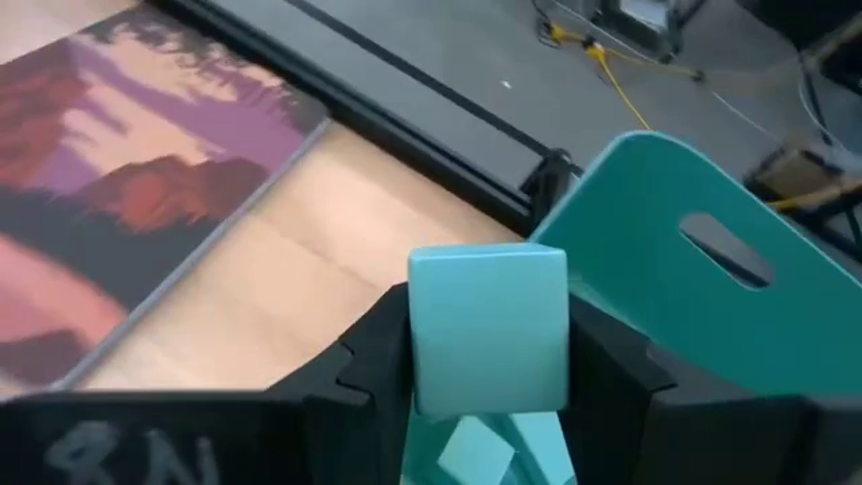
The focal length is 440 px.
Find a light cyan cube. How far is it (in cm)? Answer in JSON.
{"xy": [488, 328], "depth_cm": 8.0}
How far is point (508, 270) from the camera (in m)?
0.079
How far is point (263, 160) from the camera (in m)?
0.271
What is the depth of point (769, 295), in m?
0.237
